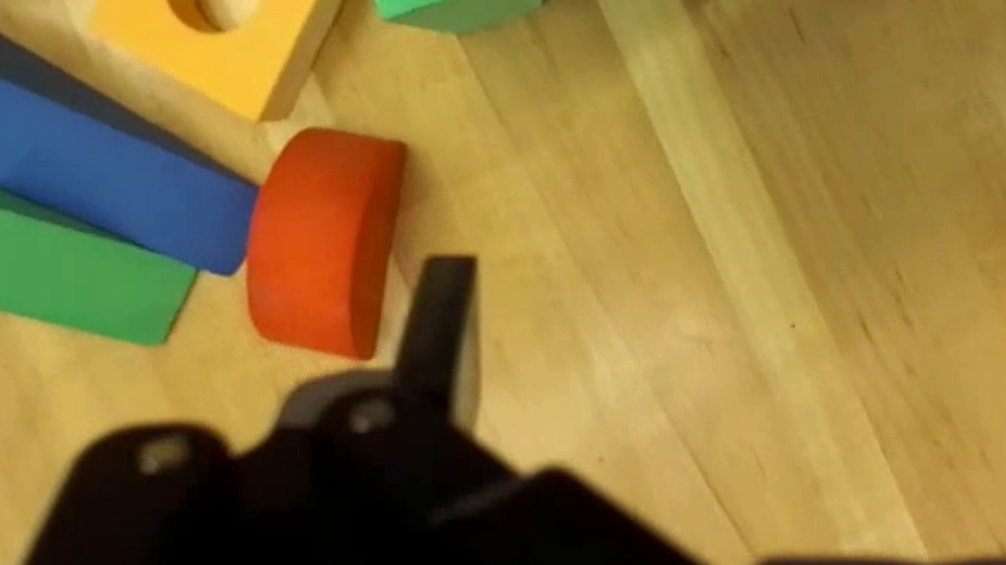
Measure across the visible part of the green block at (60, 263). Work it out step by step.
True size ≈ 3.9 cm
Endpoints: (38, 319), (77, 221)
Size in pixels = √((77 - 38)² + (319 - 221)²) = 105 px
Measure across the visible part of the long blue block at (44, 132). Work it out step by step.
True size ≈ 4.6 cm
Endpoints: (19, 195), (68, 76)
Size in pixels = √((68 - 19)² + (195 - 76)²) = 129 px
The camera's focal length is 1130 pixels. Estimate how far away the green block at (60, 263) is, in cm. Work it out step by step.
Depth = focal length · true size / size in pixels = 1130 · 3.9 / 105 = 42.0 cm
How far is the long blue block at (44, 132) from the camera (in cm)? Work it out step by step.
Depth = focal length · true size / size in pixels = 1130 · 4.6 / 129 = 40.3 cm
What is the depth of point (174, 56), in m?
0.394
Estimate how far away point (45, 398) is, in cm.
44.1
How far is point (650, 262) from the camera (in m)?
0.395
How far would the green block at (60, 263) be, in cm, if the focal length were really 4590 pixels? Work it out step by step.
Depth = focal length · true size / size in pixels = 4590 · 3.9 / 105 = 170.5 cm
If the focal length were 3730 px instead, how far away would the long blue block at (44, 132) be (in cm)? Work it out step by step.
Depth = focal length · true size / size in pixels = 3730 · 4.6 / 129 = 133.0 cm
